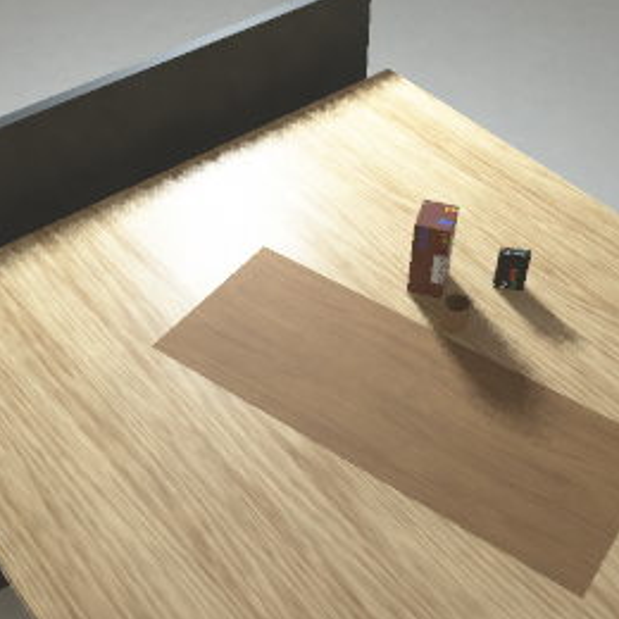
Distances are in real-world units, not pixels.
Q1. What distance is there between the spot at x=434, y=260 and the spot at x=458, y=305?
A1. about 5.9 centimetres

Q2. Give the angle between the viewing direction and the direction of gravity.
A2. about 44°

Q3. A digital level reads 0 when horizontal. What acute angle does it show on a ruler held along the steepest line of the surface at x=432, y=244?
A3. about 90°

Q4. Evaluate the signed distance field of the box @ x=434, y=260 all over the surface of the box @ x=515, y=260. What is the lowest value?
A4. about 5.4 centimetres

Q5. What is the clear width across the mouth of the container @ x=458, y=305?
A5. about 2.8 centimetres

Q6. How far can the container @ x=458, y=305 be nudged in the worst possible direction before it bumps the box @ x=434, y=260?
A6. about 2.6 centimetres

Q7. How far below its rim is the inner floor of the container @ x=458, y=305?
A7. about 3.1 centimetres

